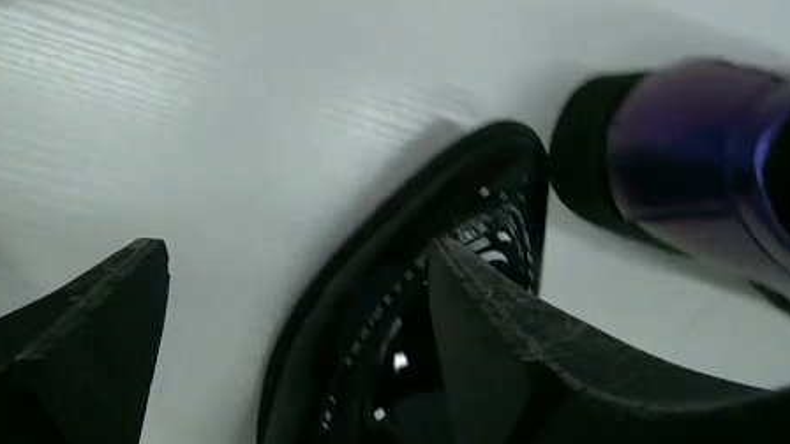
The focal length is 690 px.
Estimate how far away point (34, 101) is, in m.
0.269
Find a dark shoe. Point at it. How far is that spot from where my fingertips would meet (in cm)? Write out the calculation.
Where the fingertips would meet: at (297, 252), depth ≈ 14.9 cm
Dark shoe: at (745, 168), depth ≈ 22.7 cm
Ahead = object depth - fingertip depth = 22.7 - 14.9 = 7.8 cm
Right of the fingertips ≈ 14.5 cm
Down from the fingertips ≈ -1.9 cm
Distance = √(ahead² + right² + down²) = √(7.8² + 14.5² + (-1.9)²) = 16.6 cm
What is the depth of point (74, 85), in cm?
27.2
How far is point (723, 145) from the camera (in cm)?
23.4
